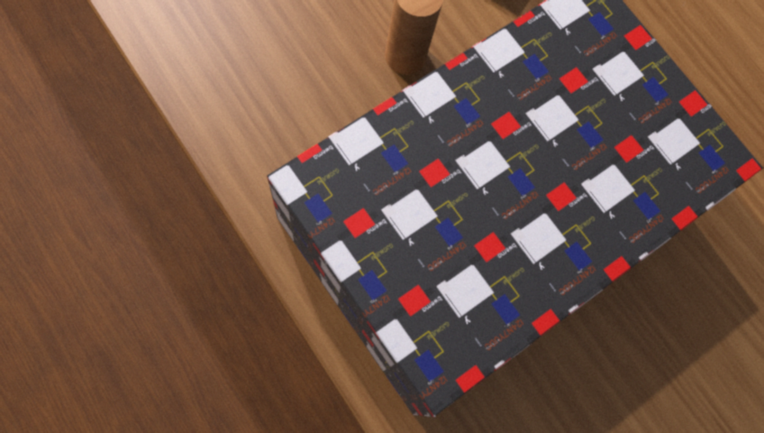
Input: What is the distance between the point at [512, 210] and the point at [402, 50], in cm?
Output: 15.3
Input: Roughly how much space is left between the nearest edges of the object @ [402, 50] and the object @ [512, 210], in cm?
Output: 3.6
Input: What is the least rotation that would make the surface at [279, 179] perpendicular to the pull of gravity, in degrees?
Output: 0
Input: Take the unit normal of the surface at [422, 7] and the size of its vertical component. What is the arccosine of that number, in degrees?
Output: 0
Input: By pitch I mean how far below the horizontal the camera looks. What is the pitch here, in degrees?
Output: 75
